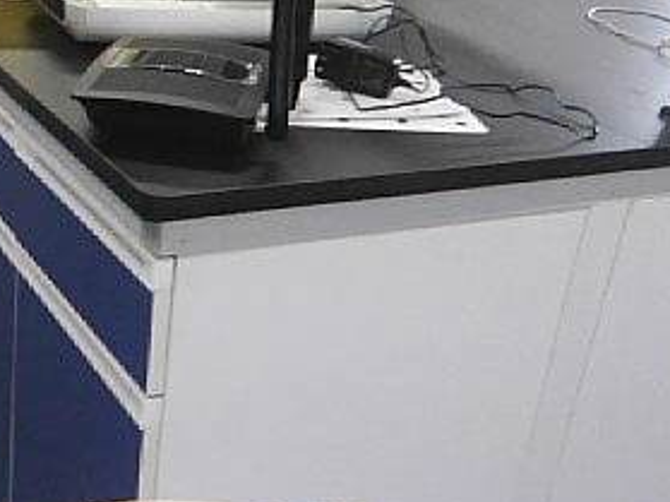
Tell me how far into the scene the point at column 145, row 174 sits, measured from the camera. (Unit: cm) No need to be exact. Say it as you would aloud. one hundred seven centimetres
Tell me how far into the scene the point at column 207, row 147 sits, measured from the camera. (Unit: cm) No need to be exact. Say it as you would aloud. one hundred fifteen centimetres
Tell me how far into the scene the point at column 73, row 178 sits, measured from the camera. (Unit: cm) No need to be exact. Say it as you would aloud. one hundred twenty-two centimetres
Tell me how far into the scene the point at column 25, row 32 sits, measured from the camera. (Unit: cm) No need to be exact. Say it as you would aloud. one hundred forty-six centimetres
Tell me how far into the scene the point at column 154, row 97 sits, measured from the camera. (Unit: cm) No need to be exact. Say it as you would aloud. one hundred eleven centimetres
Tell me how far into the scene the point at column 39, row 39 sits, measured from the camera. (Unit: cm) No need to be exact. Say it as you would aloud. one hundred forty-five centimetres
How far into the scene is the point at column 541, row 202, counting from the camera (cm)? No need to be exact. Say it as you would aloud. one hundred twenty-eight centimetres
